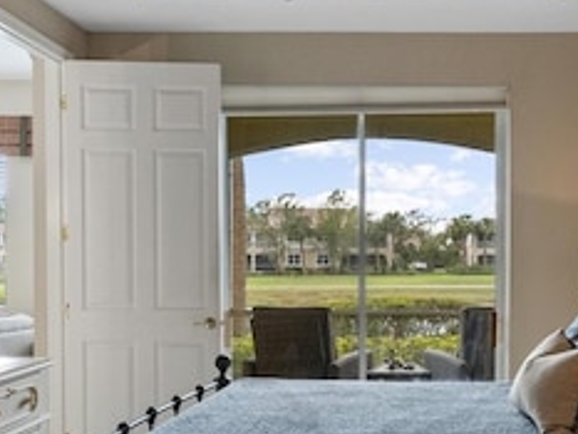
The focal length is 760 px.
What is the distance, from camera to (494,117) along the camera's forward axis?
4.53 m

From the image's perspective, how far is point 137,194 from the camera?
4331 mm

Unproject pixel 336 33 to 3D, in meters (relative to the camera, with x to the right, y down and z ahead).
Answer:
(0.30, -1.06, 4.48)

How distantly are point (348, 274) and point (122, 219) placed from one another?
1370 mm

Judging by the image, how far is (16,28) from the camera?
12.6 ft

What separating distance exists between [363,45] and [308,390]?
239cm

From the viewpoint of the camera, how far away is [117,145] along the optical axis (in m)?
4.35

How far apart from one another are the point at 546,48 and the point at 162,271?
99.6 inches

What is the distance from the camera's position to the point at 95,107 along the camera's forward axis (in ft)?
14.3

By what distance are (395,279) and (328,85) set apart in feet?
4.09

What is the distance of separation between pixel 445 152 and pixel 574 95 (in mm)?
840

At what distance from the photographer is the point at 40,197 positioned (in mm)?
4384

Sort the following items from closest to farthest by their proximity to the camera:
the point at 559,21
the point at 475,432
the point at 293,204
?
1. the point at 475,432
2. the point at 559,21
3. the point at 293,204

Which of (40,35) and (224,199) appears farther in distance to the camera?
(224,199)

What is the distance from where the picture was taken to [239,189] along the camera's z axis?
193 inches

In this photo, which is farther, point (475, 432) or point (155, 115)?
point (155, 115)

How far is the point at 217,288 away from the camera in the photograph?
14.0ft

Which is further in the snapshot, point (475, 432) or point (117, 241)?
point (117, 241)

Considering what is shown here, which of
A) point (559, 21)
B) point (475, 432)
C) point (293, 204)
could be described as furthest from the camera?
point (293, 204)

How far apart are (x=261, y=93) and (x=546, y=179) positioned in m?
1.76

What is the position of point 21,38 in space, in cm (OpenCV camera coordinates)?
(-124, -84, 393)

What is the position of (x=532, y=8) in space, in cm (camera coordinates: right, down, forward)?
(129, -109, 390)

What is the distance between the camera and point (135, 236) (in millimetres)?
4324
